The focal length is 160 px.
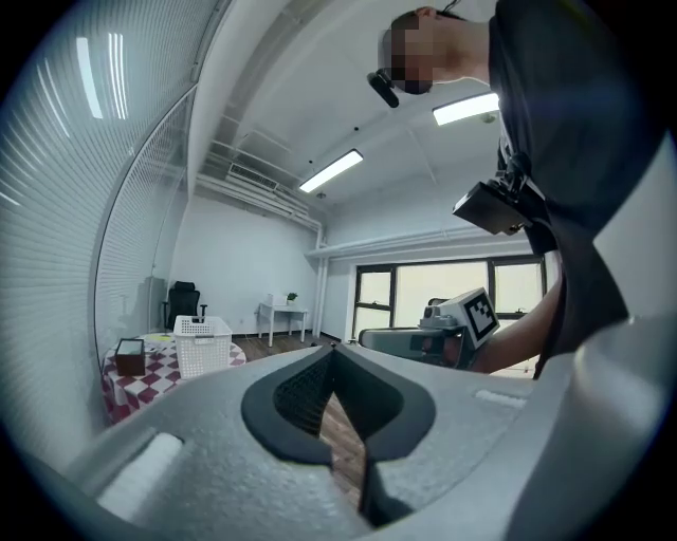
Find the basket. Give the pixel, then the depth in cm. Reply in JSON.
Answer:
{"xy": [201, 347], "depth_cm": 54.1}

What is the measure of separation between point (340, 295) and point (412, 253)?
1858 millimetres

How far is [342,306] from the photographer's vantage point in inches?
143.37

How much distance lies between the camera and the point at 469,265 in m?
2.292

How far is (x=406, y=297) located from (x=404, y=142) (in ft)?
9.047

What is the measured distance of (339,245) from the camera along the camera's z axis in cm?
328.5

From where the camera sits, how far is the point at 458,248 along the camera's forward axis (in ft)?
7.742

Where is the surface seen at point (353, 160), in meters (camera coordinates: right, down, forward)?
(0.238, -1.440, 1.882)

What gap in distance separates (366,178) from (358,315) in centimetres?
302.2

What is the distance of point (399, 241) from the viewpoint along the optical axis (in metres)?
2.546

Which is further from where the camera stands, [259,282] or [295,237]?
[295,237]

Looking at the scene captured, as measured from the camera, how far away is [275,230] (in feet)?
11.778

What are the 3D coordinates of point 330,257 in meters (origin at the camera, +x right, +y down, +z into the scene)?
(-0.141, -0.284, 4.148)

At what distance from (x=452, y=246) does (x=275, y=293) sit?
12.101ft

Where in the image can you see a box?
(130, 355)

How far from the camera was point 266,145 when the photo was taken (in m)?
2.244

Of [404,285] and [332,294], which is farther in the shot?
[332,294]

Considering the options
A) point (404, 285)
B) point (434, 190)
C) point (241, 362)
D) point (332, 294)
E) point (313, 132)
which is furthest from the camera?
point (332, 294)

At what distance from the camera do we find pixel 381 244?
110.51 inches
